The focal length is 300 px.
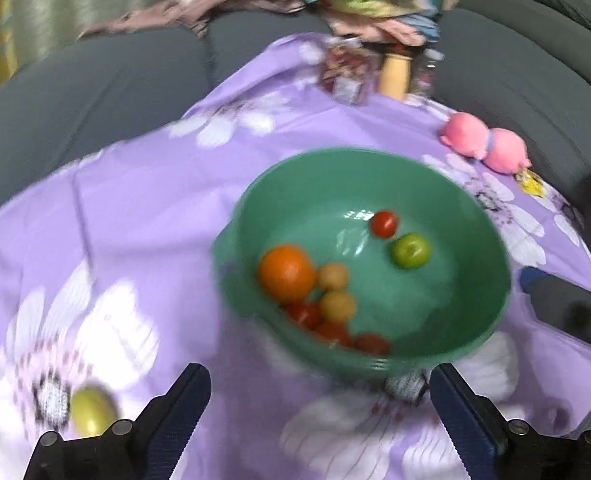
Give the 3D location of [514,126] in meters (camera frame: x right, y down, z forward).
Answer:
(0.473, -0.278, 0.495)

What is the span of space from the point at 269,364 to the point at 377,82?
0.682 m

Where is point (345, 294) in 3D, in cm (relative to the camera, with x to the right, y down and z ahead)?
(3.8, 4.2, 22.2)

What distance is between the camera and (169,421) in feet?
0.224

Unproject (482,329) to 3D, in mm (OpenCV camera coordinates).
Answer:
(113, 51, 148)

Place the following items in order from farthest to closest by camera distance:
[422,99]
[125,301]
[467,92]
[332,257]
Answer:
[422,99] → [467,92] → [332,257] → [125,301]

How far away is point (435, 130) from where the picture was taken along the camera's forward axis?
538mm

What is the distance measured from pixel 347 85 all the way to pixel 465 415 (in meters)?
0.581

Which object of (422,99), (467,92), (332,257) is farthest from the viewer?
(422,99)

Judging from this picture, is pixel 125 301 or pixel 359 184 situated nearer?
pixel 125 301

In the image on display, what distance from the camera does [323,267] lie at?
23.9cm

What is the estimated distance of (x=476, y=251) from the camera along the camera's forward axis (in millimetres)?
221

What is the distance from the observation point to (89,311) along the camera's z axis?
0.630 ft

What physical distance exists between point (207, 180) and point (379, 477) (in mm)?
334

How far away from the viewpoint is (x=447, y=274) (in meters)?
0.249

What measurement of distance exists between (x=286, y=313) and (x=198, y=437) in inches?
4.42

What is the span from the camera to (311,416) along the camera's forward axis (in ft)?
0.508

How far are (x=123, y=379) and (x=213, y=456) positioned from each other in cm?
9.0

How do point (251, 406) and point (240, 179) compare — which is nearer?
point (251, 406)

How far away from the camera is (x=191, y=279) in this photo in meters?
0.217

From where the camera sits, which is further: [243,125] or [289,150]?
[243,125]

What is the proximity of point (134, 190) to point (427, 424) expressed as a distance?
383 mm

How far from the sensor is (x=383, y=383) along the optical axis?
18.6 centimetres
